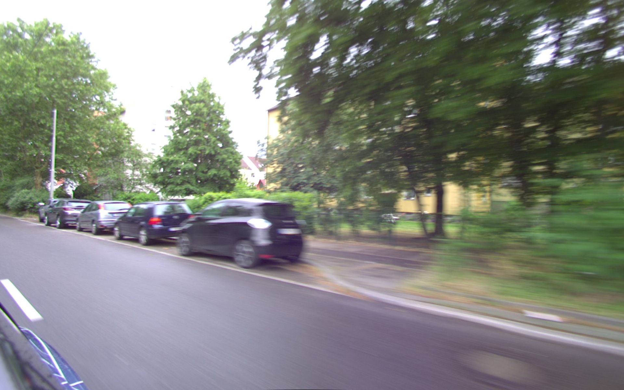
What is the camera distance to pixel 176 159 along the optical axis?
2934cm

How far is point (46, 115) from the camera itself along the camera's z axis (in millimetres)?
28580

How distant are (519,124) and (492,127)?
680 mm

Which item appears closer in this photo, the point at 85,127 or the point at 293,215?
the point at 293,215

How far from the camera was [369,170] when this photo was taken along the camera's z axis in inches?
582

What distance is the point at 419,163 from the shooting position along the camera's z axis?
445 inches

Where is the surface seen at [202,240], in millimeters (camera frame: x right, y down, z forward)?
(-2674, 1142, 8269)

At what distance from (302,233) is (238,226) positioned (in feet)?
4.71

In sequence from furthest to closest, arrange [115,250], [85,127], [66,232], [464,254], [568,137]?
1. [85,127]
2. [66,232]
3. [464,254]
4. [115,250]
5. [568,137]

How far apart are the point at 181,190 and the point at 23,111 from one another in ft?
45.6

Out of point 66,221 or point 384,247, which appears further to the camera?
point 66,221

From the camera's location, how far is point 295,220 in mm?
7582

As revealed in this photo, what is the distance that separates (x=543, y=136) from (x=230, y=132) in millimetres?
27260

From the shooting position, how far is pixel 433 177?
10.8m

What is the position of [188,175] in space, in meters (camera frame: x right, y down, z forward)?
(-10.99, -1.67, 30.04)

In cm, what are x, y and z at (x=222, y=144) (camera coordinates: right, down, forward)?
(-877, -497, 3364)

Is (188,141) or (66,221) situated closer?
(66,221)

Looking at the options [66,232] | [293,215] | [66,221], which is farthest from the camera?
[66,221]

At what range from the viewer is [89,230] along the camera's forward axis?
1482 centimetres

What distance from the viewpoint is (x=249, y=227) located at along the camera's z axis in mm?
6964

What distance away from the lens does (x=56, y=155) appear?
30026 millimetres

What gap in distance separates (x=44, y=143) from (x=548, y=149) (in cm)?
3942

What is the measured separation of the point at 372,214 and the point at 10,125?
1399 inches
